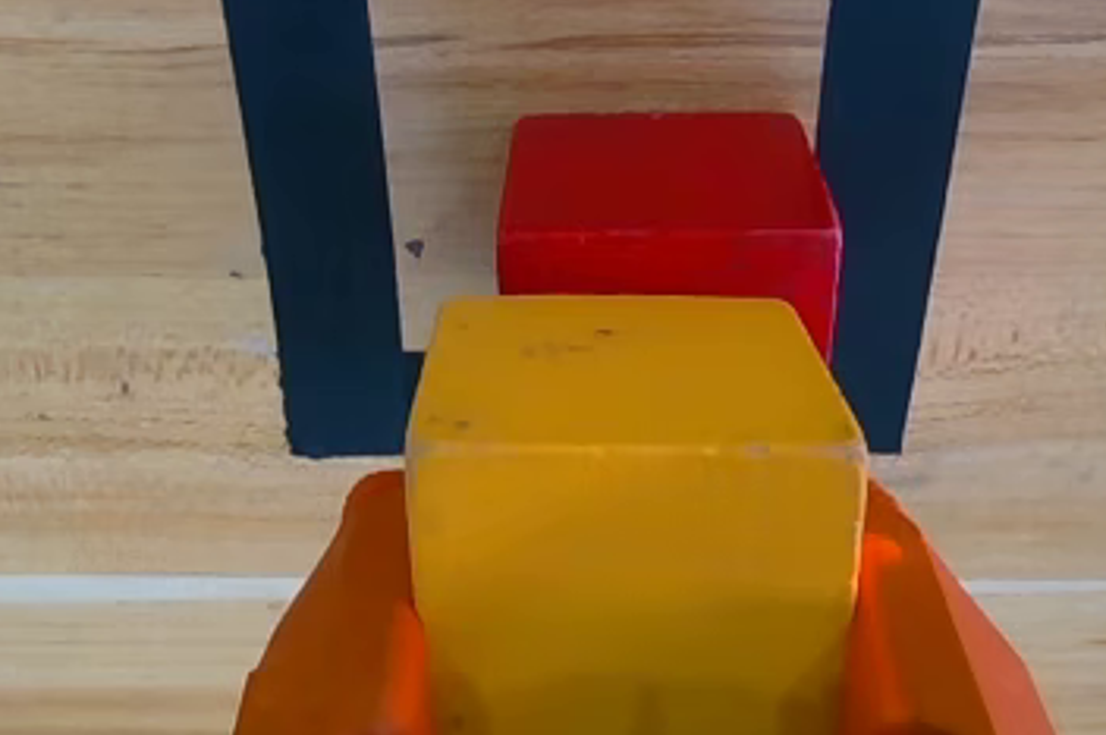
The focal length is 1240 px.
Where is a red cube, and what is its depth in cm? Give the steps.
Location: (636, 202)
Endpoints: (507, 187), (839, 239)
Size in pixels = sqrt((839 - 507)^2 + (239 - 187)^2) = 336 px
Actual size ≈ 4.1 cm
Depth = focal length * actual size / size in pixels = 1240 * 4.1 / 336 = 15.1 cm
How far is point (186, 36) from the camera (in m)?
0.169
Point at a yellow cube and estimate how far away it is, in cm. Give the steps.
Location: (636, 466)
Endpoints: (413, 549), (856, 549)
Size in pixels = 856 - 413 = 443 px
Actual size ≈ 4.1 cm
Depth = focal length * actual size / size in pixels = 1240 * 4.1 / 443 = 11.5 cm
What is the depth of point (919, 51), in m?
0.168
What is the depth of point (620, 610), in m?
0.118
